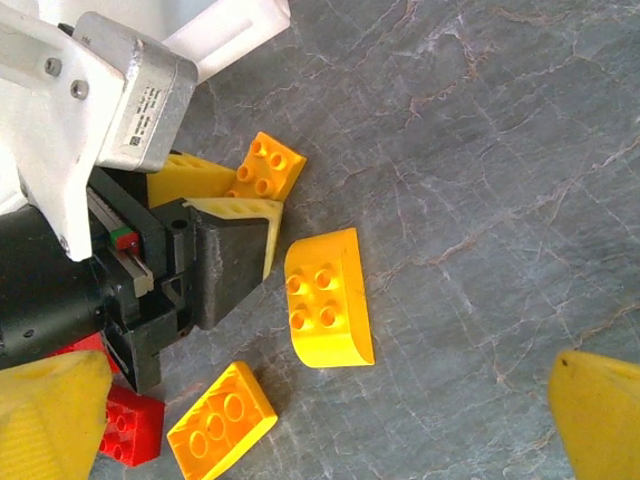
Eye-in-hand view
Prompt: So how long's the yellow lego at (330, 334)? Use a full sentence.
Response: The longest measurement of the yellow lego at (330, 334) is around 6.0 cm.

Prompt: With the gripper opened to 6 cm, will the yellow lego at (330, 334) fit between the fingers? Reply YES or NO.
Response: YES

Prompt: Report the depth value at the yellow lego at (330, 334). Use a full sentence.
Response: Looking through the camera, the yellow lego at (330, 334) is about 18.9 cm away.

